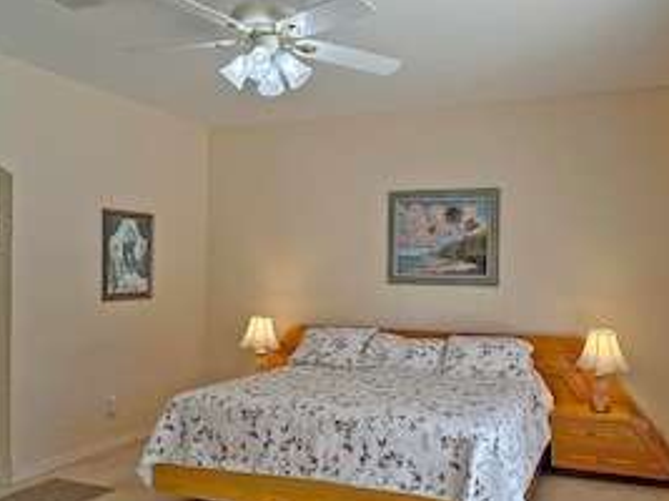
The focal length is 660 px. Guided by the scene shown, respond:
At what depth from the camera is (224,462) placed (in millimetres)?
3709

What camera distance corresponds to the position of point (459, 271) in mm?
5360

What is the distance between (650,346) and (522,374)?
0.99 m

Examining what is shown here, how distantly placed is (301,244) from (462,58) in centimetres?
235

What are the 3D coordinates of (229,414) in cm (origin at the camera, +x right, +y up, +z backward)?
(-59, -94, -373)

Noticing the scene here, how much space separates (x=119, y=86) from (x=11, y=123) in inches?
34.5

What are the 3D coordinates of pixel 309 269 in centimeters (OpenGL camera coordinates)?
(-22, -18, -592)

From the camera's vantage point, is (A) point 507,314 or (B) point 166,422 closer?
(B) point 166,422

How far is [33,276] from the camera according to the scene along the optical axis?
461cm

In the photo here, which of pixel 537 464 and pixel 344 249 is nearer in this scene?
pixel 537 464

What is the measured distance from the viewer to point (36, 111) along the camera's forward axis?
4.64 m

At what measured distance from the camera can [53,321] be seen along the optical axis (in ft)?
15.6

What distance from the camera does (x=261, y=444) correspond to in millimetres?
3633

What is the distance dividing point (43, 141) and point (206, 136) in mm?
1908

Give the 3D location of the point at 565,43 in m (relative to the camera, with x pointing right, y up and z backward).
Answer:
(1.37, 1.21, -3.95)

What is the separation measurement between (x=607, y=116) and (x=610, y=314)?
148cm

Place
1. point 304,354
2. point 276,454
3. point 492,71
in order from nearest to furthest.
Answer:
point 276,454, point 492,71, point 304,354

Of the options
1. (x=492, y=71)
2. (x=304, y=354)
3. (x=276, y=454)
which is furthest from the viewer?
(x=304, y=354)

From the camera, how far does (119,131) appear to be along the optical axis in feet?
17.6

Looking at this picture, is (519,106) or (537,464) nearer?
(537,464)

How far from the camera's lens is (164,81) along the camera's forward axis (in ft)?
16.0

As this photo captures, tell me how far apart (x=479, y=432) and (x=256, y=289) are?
329 centimetres

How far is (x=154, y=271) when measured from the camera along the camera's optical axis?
571 cm
